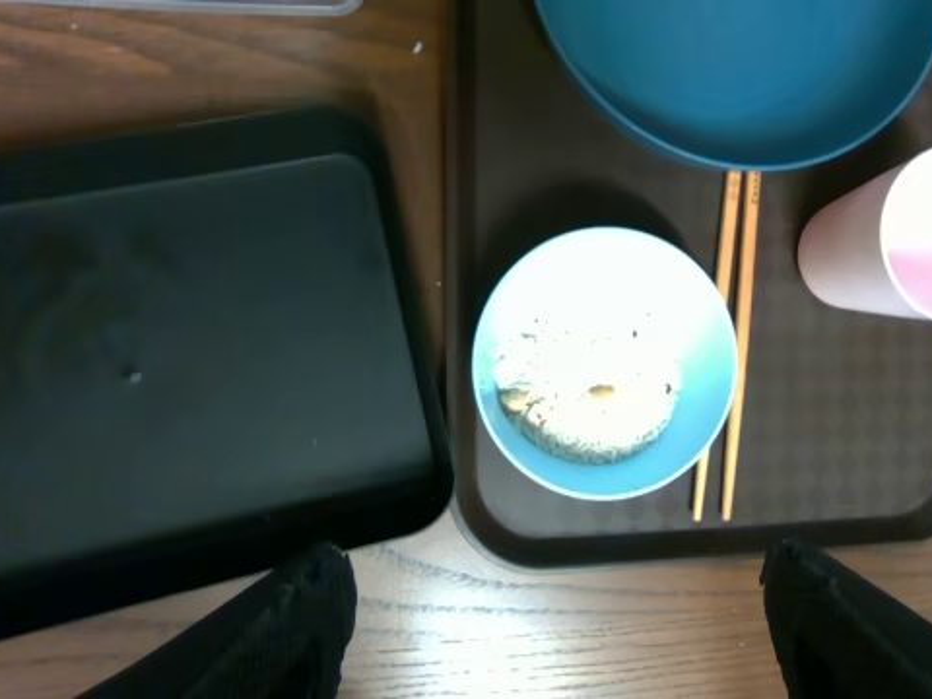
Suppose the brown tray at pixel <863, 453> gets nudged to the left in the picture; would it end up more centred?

Yes

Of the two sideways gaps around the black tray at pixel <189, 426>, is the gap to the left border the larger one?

No

